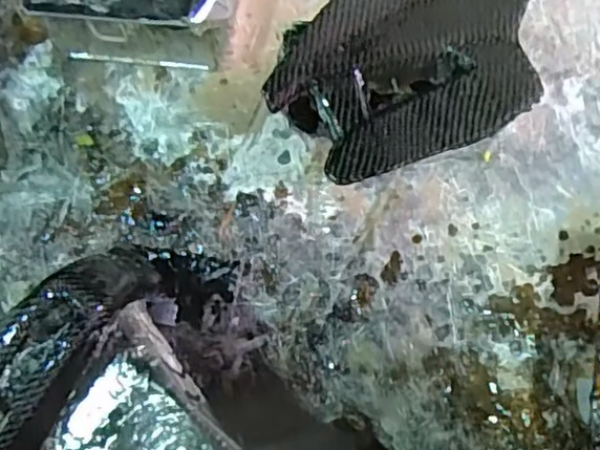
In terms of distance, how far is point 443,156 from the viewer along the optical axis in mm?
613

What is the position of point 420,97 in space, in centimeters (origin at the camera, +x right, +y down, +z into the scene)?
(8.6, -9.1, 47.9)

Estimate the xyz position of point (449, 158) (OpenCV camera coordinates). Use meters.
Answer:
(0.138, -0.060, 0.614)

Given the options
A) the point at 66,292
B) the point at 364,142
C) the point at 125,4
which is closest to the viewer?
the point at 66,292

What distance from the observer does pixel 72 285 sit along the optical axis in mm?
418

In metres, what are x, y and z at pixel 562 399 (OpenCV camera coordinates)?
(0.229, 0.151, 0.563)

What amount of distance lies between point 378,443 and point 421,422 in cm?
4.1

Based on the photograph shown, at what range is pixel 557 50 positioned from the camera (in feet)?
2.006

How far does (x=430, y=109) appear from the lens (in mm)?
470

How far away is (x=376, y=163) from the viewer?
0.459 meters

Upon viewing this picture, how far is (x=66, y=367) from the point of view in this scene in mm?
406

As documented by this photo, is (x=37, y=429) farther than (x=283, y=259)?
No

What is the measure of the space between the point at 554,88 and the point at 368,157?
0.249m

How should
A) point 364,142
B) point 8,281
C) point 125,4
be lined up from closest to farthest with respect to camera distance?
1. point 364,142
2. point 125,4
3. point 8,281

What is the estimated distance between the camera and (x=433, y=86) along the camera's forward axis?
48.3cm

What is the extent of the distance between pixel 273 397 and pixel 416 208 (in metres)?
0.213

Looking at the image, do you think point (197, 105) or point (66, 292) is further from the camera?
point (197, 105)

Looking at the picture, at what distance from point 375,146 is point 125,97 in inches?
11.63

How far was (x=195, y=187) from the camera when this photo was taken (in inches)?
24.75

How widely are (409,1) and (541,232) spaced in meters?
0.239

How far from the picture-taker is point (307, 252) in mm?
609

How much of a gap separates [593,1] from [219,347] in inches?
18.56

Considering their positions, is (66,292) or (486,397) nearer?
(66,292)
